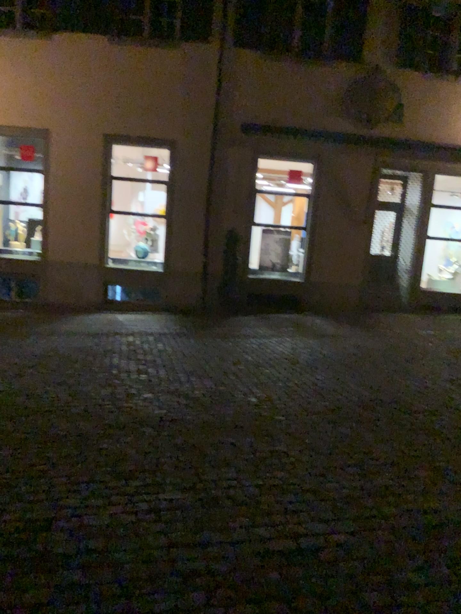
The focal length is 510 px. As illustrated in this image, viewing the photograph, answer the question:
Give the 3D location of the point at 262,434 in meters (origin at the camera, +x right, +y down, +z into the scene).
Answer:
(0.28, 1.16, 4.47)

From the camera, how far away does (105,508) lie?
3.08 m

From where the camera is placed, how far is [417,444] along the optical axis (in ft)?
14.1

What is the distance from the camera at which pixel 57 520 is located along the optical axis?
9.61ft

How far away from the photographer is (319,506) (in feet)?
10.5

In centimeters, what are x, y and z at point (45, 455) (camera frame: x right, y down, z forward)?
(-138, 117, 386)

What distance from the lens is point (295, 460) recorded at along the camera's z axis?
3895 millimetres

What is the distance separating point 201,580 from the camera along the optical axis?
244 centimetres

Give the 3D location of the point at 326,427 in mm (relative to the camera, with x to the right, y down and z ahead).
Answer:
(879, 1150, 4668)

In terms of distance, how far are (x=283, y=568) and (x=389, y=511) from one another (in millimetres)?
916

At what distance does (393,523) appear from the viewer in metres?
3.00

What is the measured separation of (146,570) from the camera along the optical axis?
2490mm

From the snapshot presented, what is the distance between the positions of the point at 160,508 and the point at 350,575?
1.18 metres

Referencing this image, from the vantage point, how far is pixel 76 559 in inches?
101
